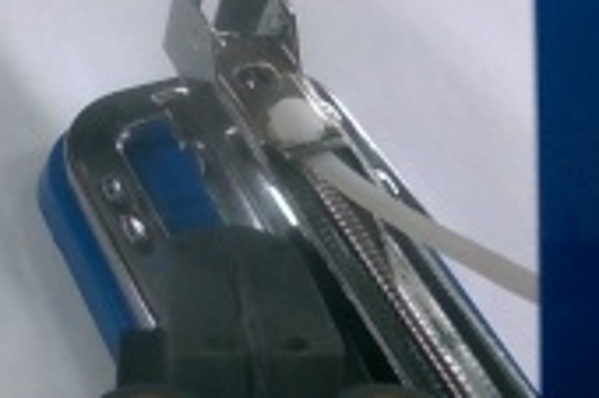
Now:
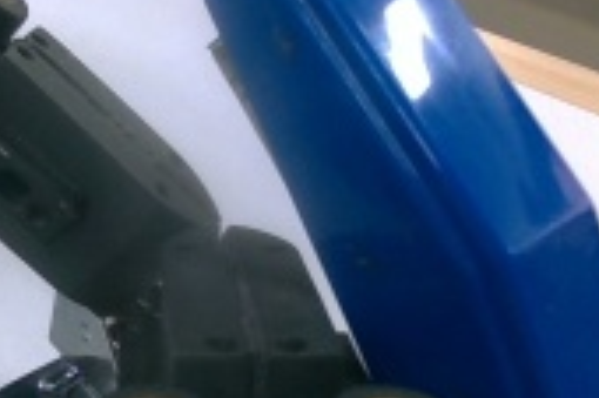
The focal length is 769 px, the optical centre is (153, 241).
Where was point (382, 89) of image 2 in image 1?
out of view
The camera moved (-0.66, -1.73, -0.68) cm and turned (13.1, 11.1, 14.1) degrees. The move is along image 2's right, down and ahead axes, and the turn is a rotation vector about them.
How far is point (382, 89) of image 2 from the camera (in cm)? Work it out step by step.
Same point in image 1: out of view, so can't triangulate
Depth by eye ≈ 7.4 cm
